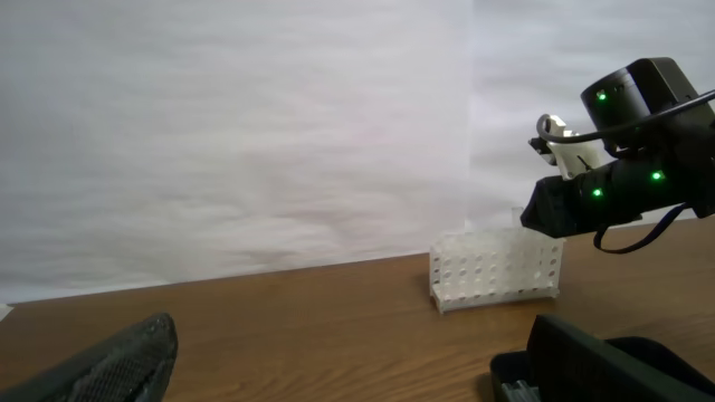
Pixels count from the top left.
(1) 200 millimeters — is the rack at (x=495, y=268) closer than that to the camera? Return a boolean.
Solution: False
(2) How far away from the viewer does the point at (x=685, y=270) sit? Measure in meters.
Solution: Roughly 0.570 meters.
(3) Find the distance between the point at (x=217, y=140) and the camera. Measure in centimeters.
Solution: Around 57.6 centimeters.
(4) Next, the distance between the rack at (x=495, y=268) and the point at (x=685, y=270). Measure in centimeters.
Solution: That's roughly 33.5 centimeters.
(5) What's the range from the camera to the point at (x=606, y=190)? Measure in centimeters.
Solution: I'd say 34.4 centimeters.
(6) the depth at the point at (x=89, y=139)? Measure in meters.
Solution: Looks like 0.554 meters.
